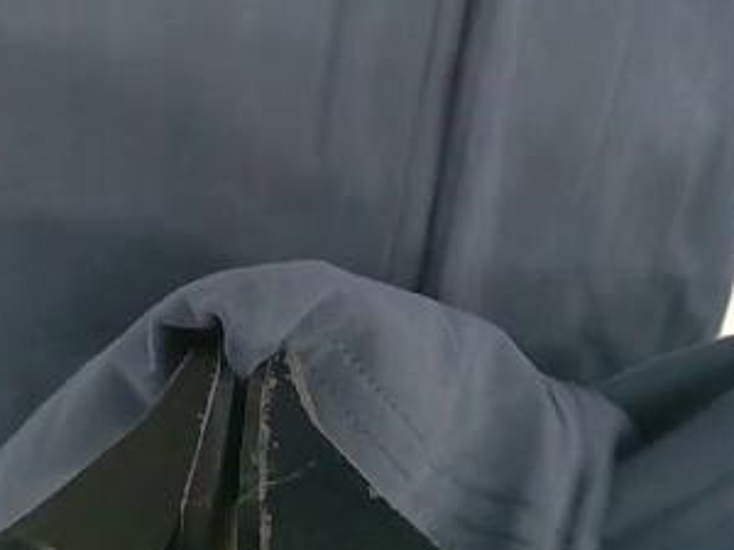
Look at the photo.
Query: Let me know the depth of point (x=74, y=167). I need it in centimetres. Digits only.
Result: 20.8
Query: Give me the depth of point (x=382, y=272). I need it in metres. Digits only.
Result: 0.257
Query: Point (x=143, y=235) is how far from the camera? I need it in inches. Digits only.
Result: 8.7
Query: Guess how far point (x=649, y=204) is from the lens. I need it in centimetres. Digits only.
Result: 29.8
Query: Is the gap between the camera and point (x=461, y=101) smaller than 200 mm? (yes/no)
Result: no
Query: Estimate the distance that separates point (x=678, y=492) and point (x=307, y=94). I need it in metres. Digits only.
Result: 0.129
